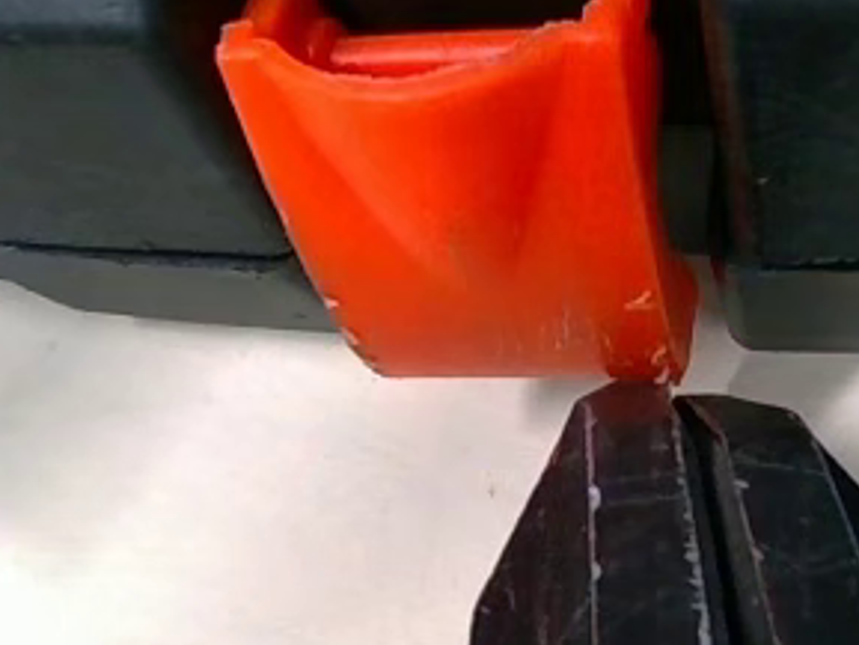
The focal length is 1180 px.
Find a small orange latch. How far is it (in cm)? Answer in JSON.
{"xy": [462, 176], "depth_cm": 7.7}
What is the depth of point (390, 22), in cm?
7.8
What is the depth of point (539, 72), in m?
0.072
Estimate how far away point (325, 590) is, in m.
0.113
